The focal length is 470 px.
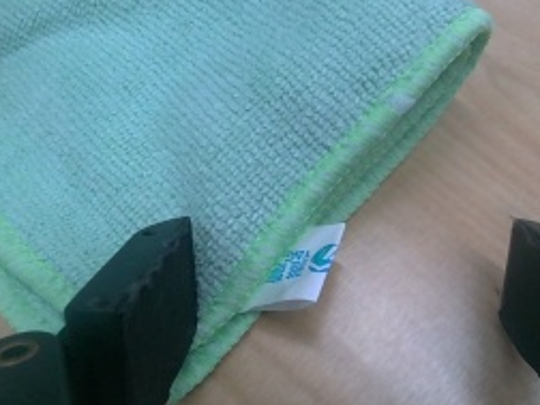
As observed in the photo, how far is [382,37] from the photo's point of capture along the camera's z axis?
0.097 meters

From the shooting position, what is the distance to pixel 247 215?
0.312 ft

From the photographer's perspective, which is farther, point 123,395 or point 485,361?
point 485,361

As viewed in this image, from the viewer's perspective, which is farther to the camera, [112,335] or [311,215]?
[311,215]

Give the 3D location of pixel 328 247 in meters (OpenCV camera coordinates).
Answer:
(0.014, 0.010, 0.106)

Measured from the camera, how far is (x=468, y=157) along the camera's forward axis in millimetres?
120

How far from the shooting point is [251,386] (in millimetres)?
100

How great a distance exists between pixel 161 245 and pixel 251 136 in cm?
3.2

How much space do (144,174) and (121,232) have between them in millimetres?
14

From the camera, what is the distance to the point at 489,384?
9.4 cm

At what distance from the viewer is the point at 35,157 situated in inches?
4.53

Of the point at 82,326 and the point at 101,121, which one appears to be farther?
the point at 101,121

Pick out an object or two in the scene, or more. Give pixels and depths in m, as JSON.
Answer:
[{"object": "white tag", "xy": [303, 268], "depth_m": 0.107}]

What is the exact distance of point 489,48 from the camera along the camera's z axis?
13.7cm

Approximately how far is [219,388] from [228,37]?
8.1 cm

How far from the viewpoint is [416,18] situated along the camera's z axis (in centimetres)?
9.5

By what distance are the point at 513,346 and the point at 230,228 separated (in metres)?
0.067

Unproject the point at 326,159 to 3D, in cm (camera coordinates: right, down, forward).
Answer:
(1.2, -0.9, 9.8)
